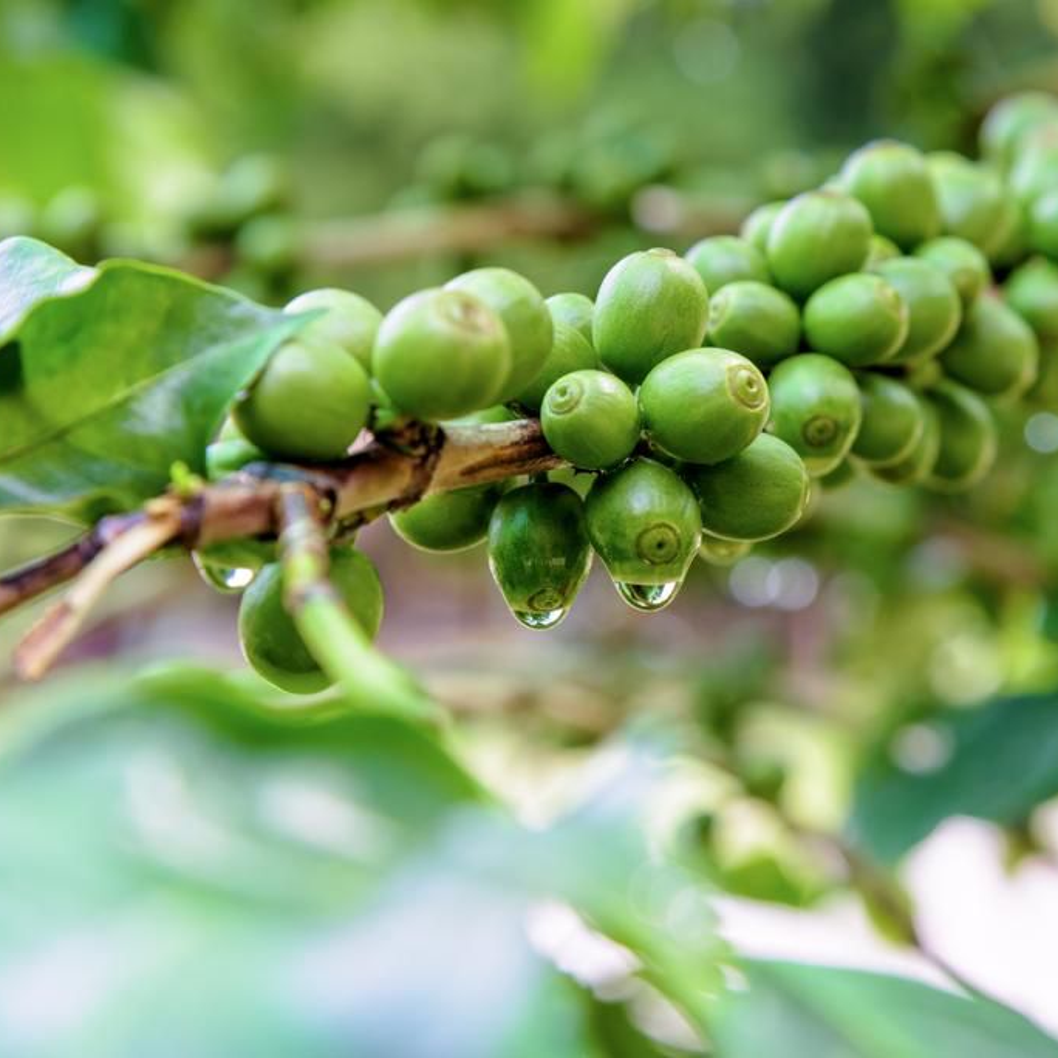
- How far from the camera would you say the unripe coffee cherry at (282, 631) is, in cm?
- About 21.9 centimeters
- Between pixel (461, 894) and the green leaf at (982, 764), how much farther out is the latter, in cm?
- About 27.8 centimeters
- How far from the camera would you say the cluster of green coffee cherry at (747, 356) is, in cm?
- About 25.9 centimeters
